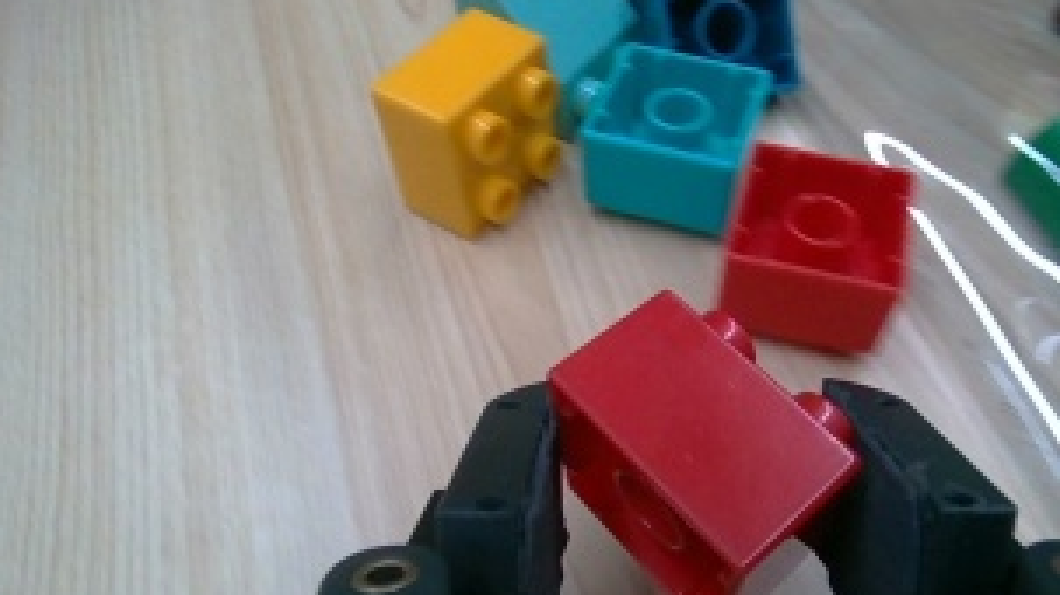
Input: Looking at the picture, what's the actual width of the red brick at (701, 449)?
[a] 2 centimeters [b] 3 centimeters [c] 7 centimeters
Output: b
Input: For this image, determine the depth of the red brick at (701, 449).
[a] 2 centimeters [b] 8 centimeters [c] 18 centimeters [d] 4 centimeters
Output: b
